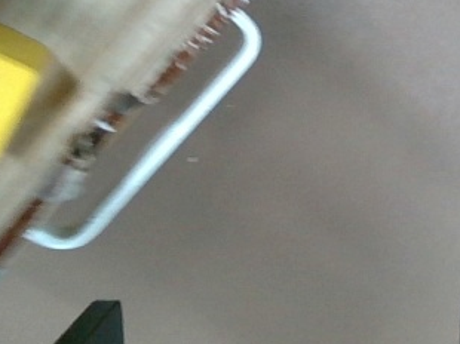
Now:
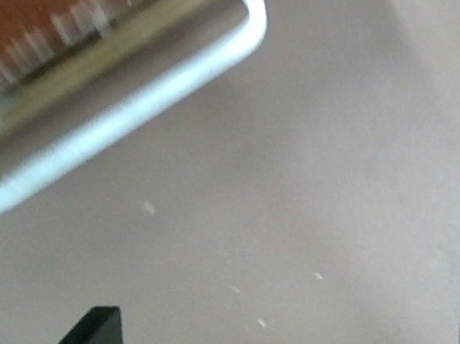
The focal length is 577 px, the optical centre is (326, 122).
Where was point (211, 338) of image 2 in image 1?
[151, 190]
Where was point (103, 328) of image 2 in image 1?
on the gripper
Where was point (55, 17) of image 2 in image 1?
out of view
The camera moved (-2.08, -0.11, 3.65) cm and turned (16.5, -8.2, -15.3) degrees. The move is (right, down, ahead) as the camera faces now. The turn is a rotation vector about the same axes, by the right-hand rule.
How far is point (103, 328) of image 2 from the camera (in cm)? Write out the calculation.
Same point in image 1: it moves with the camera, so can't triangulate
Depth by eye ≈ 13.7 cm
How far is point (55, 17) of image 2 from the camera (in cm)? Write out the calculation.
Same point in image 1: out of view, so can't triangulate
Depth by eye ≈ 19.2 cm
